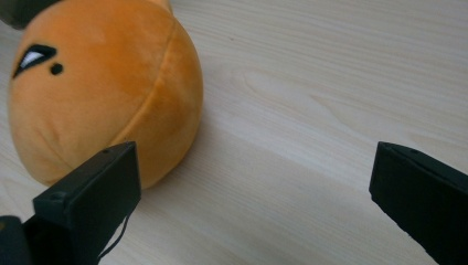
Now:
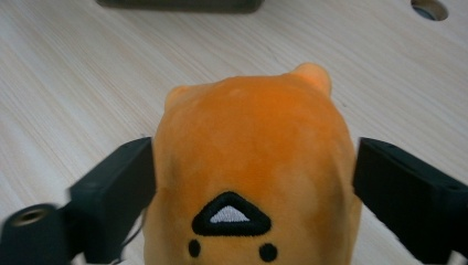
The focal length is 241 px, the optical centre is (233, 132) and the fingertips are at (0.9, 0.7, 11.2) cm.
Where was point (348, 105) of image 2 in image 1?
[235, 38]
